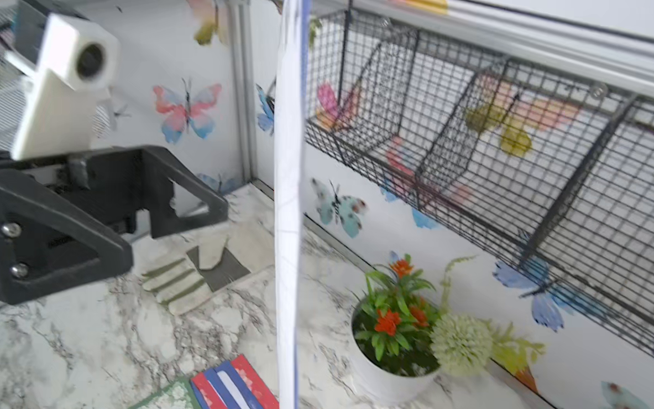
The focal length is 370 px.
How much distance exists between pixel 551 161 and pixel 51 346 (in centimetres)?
71.6

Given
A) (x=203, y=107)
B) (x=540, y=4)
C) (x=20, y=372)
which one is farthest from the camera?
(x=203, y=107)

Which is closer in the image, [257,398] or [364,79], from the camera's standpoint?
[257,398]

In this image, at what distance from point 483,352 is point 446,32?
32.6 cm

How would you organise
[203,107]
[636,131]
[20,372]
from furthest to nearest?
[203,107] → [20,372] → [636,131]

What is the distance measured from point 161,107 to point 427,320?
0.585m

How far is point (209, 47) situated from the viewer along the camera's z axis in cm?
72.0

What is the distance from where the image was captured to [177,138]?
2.463ft

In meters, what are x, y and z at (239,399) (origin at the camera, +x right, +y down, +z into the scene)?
(-0.123, 0.256, 0.486)

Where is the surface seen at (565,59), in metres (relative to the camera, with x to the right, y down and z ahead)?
(0.216, -0.121, 0.386)

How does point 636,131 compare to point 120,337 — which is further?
point 120,337

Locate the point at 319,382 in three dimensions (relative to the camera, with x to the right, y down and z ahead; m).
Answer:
(-0.012, 0.243, 0.522)

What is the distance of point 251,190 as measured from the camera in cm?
85.4

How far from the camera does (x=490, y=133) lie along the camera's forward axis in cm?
48.6

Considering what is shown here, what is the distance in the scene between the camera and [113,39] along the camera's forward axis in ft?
0.642

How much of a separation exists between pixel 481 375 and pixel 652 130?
0.359 m

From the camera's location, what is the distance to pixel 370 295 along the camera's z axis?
0.456m

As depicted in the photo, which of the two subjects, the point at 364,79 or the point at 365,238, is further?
the point at 365,238

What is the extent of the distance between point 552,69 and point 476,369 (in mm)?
288

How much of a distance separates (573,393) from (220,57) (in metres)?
0.782

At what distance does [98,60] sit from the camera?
0.648ft

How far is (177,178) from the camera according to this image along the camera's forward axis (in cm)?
24.8

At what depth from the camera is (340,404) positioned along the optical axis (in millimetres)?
503
